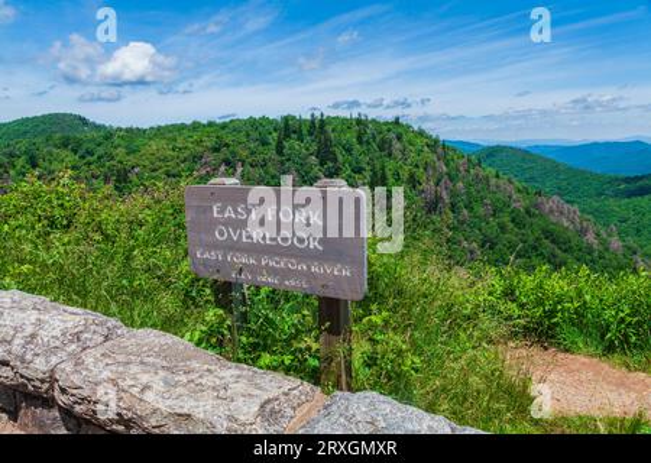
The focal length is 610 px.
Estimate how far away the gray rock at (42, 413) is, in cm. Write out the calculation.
Edges: (15, 419), (77, 422)
Actual size: about 31.7 cm
Apparent size = sqrt((77 - 15)^2 + (422 - 419)^2) = 62 px
Distance from the camera = focal length * actual size / apparent size = 610 * 31.7 / 62 = 311.9 cm
